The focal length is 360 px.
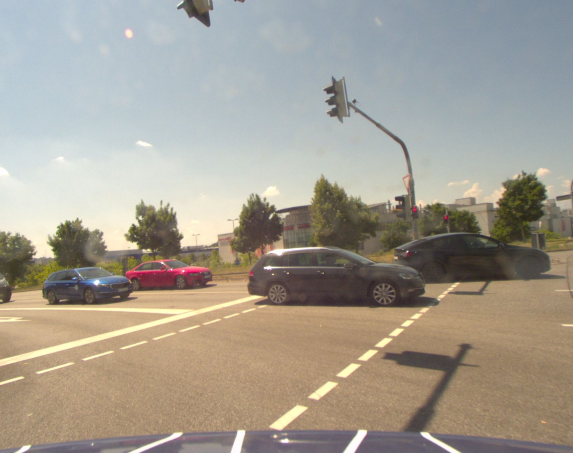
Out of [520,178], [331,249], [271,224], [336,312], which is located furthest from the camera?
[520,178]

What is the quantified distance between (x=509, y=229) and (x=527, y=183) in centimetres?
1054

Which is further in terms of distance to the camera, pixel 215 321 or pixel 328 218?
pixel 328 218

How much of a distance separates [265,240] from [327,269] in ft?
105

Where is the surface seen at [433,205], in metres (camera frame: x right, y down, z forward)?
(18.55, -2.57, 49.76)

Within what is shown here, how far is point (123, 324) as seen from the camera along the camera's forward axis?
8690 millimetres

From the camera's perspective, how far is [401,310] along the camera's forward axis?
9.06m

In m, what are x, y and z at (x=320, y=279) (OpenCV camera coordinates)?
(0.75, 1.32, 8.95)

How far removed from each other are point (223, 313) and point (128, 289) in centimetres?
617

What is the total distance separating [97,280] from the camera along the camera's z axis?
1336cm

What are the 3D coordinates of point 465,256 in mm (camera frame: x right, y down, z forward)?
(5685, 996, 12481)

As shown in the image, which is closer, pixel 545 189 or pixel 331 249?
pixel 331 249

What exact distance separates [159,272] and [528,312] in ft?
44.2

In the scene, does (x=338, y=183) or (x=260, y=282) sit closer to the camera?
(x=260, y=282)

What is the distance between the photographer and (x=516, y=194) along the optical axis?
143 feet

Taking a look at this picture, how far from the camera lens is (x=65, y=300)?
43.9 ft

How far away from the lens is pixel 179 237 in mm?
47507

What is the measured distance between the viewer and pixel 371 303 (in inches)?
336

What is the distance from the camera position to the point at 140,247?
38.1 meters

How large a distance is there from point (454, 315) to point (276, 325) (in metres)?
3.94

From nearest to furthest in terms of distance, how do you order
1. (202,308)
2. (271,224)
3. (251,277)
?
1. (251,277)
2. (202,308)
3. (271,224)

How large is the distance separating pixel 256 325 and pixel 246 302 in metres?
1.74

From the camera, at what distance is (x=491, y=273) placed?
12.3 metres
